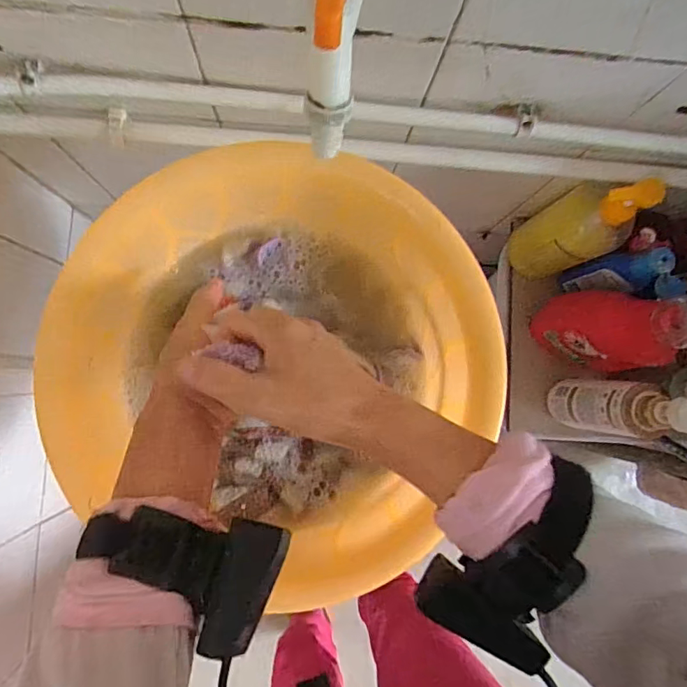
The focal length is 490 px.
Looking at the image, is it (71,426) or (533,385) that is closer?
(71,426)

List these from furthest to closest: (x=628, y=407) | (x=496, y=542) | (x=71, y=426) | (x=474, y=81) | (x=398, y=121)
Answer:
(x=628, y=407)
(x=398, y=121)
(x=474, y=81)
(x=71, y=426)
(x=496, y=542)

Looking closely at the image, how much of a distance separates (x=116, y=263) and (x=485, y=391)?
12.73 inches

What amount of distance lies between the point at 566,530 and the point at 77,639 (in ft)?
0.79

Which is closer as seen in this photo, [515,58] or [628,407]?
[515,58]

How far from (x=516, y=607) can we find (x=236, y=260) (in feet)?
1.18

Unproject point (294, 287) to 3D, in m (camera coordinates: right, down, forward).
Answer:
(-0.046, -0.053, 0.465)

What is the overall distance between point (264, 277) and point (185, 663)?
315mm

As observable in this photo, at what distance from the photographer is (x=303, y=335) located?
0.30 metres

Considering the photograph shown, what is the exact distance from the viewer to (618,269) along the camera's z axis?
634 mm

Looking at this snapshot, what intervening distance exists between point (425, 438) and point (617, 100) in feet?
1.28

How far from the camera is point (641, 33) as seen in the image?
359mm

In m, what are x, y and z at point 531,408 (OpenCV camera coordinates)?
(0.280, 0.096, 0.731)

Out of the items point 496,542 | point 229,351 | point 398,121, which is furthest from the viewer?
point 398,121

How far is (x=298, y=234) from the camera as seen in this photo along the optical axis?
47.0 centimetres

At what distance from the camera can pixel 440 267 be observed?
0.42 meters

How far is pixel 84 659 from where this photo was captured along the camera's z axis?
227 millimetres

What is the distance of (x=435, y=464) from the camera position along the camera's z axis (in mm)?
255

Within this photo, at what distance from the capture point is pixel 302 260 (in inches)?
18.43

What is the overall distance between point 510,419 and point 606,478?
0.49 meters

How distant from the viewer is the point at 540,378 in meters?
0.73

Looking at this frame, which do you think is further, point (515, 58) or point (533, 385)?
point (533, 385)

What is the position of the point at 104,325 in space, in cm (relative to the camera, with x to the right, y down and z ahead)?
(-20.0, -1.5, 41.0)
